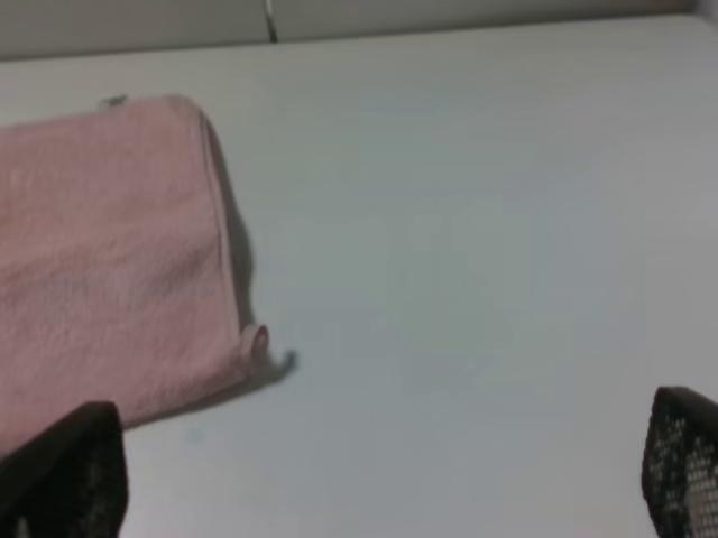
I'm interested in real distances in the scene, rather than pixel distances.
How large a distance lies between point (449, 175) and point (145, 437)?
0.286m

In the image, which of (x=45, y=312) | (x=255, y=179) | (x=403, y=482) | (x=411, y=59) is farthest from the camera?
(x=411, y=59)

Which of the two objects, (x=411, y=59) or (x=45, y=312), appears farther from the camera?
(x=411, y=59)

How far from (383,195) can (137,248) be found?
0.590ft

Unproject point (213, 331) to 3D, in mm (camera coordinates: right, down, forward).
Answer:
(-92, 38, 425)

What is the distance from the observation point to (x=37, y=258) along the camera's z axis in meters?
0.472

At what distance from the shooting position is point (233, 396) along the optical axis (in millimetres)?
412

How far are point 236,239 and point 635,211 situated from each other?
28.6 centimetres

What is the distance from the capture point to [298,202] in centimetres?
51.3

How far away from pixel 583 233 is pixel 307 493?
0.259 metres

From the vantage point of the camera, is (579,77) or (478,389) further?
(579,77)

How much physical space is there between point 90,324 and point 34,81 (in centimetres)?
31.4

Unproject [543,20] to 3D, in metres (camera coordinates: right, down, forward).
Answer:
(0.176, -0.241, 0.667)

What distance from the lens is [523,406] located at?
39.4 cm

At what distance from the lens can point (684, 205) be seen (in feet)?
1.619

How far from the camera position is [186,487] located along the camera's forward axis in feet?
1.244

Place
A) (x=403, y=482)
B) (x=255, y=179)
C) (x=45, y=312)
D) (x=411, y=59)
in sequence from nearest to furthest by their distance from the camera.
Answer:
(x=403, y=482) → (x=45, y=312) → (x=255, y=179) → (x=411, y=59)

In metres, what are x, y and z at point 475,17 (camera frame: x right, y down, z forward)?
(0.109, -0.243, 0.662)

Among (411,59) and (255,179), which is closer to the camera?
(255,179)

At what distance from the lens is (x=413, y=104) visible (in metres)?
0.584

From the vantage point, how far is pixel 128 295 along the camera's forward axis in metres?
0.452

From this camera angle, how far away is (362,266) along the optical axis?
47.1cm

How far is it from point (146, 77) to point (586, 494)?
50.7cm
